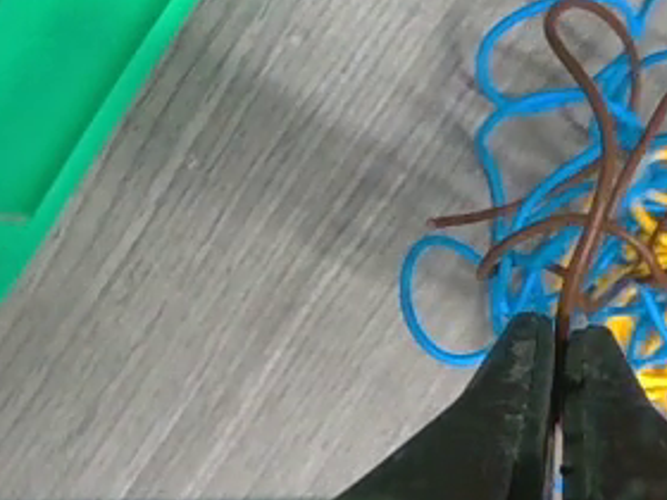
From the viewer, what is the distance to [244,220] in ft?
0.666

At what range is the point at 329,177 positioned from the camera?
203 millimetres

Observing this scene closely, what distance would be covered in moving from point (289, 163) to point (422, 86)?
1.14 inches

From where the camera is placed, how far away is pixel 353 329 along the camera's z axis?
215 millimetres

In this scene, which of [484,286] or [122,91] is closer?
[122,91]

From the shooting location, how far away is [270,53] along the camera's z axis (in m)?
0.193

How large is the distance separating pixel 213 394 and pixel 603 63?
10.2cm

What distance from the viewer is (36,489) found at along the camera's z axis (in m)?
0.217

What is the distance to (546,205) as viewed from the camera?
8.21 inches

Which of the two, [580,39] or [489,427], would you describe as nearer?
[489,427]

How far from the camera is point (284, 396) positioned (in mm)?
218

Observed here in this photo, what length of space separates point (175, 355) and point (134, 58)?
7.3 centimetres

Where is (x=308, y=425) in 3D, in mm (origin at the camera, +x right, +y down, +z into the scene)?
(-4, 36, 221)

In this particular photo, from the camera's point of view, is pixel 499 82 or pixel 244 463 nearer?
pixel 499 82

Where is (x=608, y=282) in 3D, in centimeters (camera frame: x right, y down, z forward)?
(5.7, 0.7, 20.7)

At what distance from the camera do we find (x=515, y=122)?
20.4 centimetres

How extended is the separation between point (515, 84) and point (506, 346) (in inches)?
3.39

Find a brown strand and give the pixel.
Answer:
(589,232)
